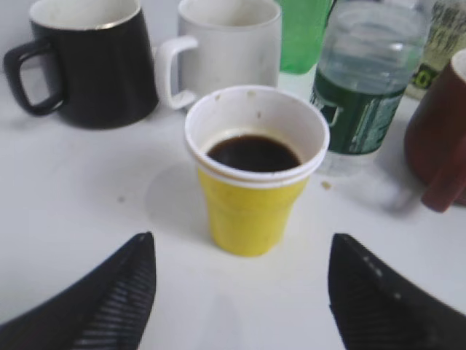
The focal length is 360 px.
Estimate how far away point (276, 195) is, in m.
0.166
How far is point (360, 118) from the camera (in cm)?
23.1
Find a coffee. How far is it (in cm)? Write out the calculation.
Pixel: (256, 153)
Edge pixels: (207, 153), (294, 153)
Apparent span = 294 − 207 = 87 px
True span ≈ 4.7 cm
Depth = focal length × true span ÷ apparent span = 360 × 4.7 ÷ 87 = 19.4 cm
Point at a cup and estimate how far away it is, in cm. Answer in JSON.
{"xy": [250, 204], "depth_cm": 17.0}
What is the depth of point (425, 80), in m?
0.340
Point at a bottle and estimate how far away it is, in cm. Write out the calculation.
Pixel: (374, 41)
Edge pixels: (316, 72), (402, 93)
Apparent span = √((402 − 316)² + (93 − 72)²) = 89 px
True span ≈ 5.4 cm
Depth = focal length × true span ÷ apparent span = 360 × 5.4 ÷ 89 = 21.8 cm
